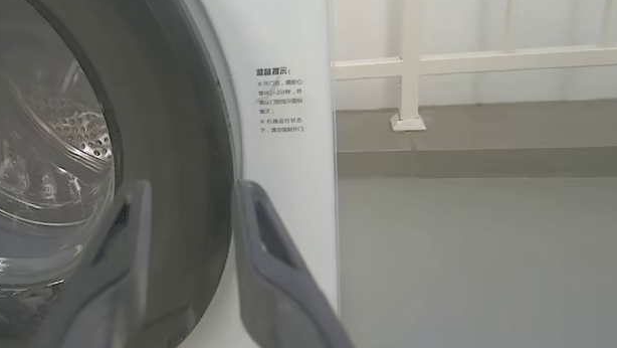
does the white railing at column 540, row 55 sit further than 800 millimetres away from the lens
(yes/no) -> yes
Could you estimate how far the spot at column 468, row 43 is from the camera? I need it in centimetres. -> Close to 111.4 centimetres.
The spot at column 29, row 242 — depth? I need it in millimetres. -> 432 millimetres from the camera.
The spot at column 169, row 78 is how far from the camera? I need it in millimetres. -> 271 millimetres.
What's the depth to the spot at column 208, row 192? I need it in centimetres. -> It's about 30.5 centimetres away.
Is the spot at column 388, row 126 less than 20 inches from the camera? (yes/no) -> no
